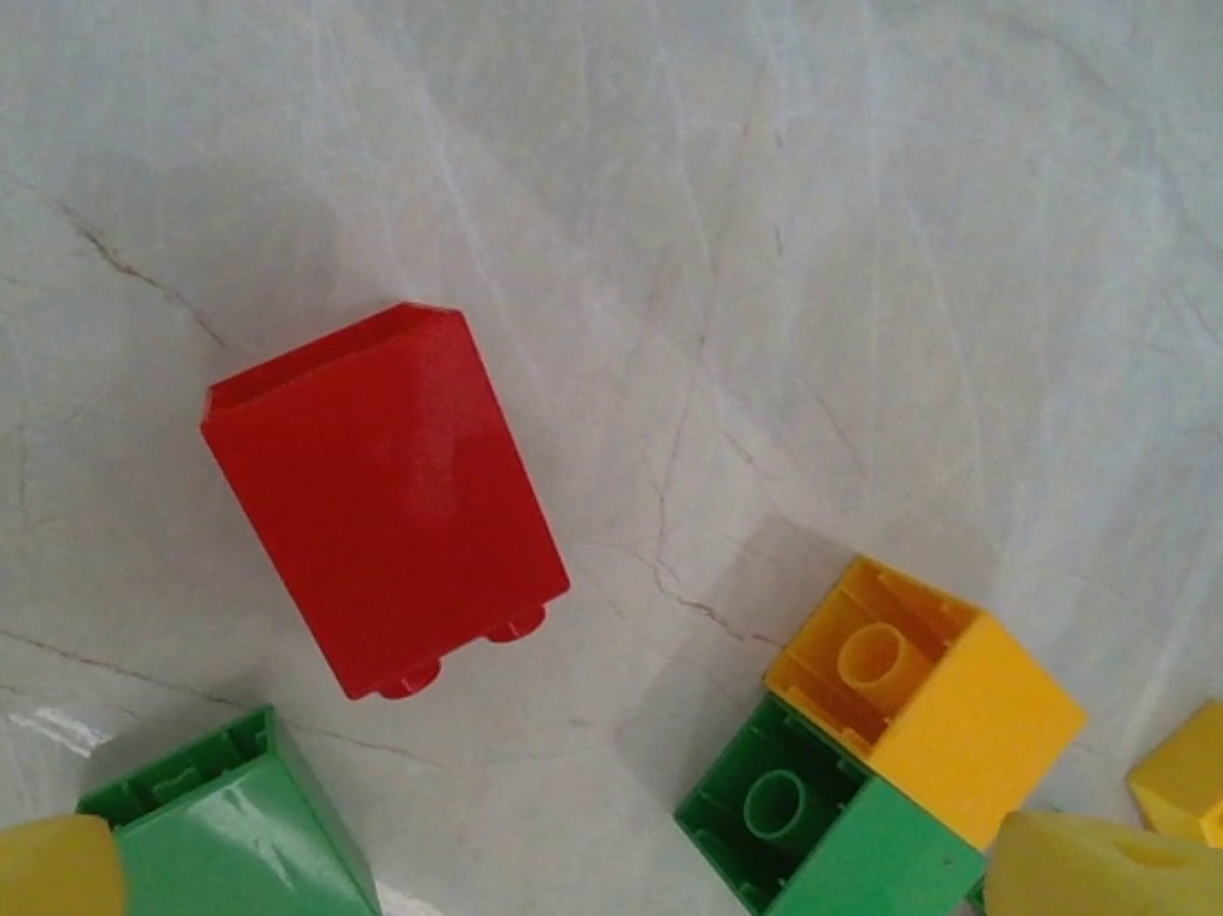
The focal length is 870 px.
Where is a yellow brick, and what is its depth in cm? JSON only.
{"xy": [908, 674], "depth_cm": 14.6}
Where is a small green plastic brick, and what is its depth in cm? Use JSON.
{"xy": [252, 895], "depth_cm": 12.6}
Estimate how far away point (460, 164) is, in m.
0.123
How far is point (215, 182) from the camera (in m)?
0.114
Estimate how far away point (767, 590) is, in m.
0.162
